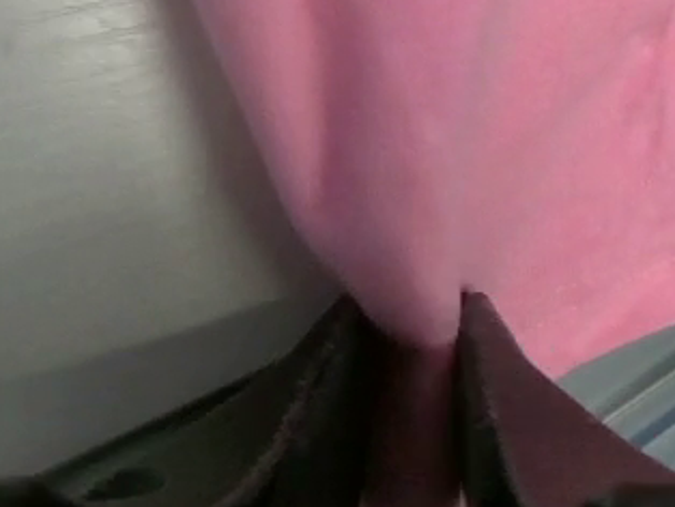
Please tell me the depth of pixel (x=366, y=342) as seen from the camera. That's 12.1 centimeters.
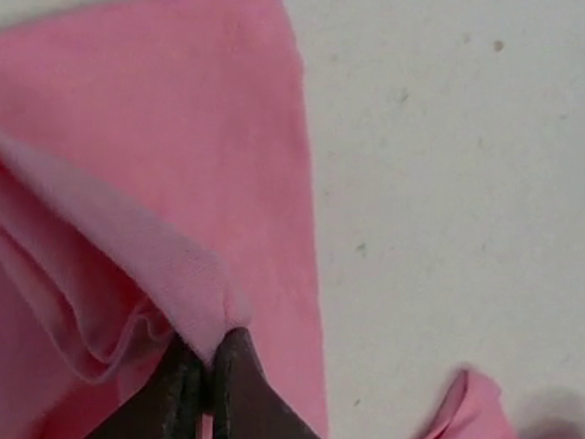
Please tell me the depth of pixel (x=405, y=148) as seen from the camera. That's 29.5 centimeters.
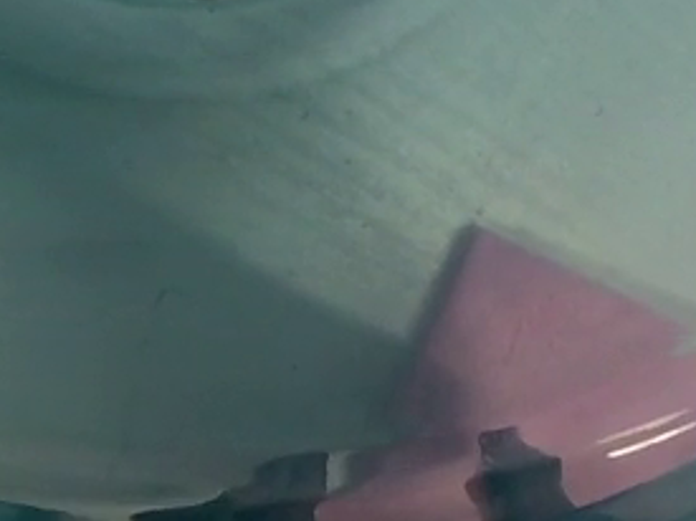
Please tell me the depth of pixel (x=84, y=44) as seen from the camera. That's 12.5 centimeters.
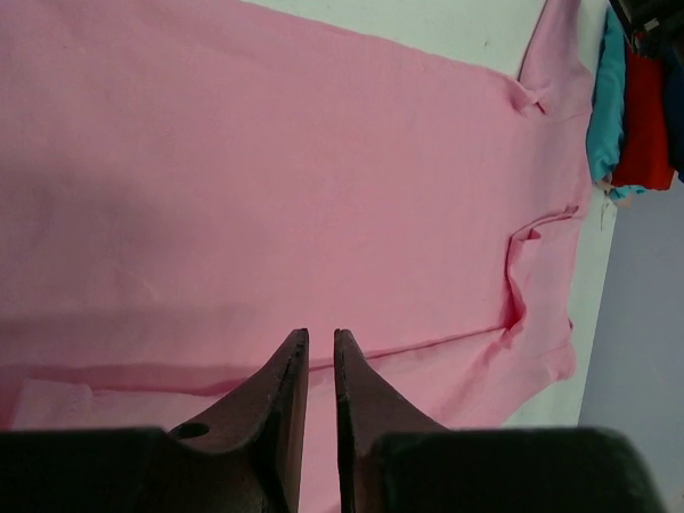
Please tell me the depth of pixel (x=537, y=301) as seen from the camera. That's 49.9 centimeters.
